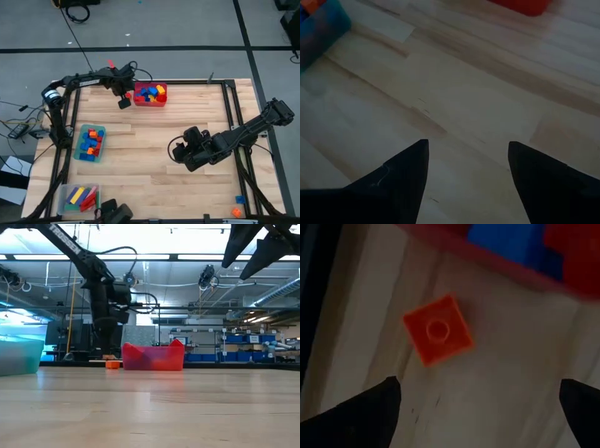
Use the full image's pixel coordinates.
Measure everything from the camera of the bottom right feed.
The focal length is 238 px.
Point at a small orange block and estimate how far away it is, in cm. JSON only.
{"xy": [438, 331], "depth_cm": 13.3}
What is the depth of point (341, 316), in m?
0.157
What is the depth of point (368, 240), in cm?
14.8
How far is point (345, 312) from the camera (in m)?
0.156
